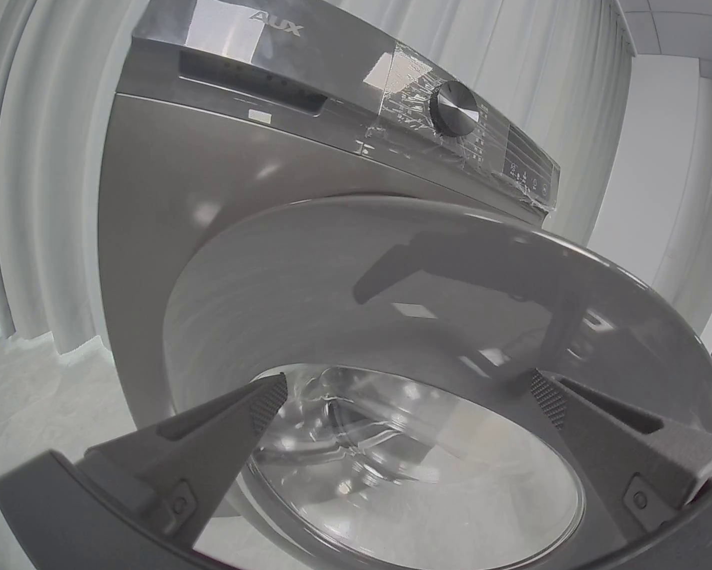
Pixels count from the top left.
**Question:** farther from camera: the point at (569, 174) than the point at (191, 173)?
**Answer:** Yes

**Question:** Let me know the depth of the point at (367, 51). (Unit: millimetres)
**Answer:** 172 millimeters

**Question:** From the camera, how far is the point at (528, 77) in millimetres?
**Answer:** 770 millimeters

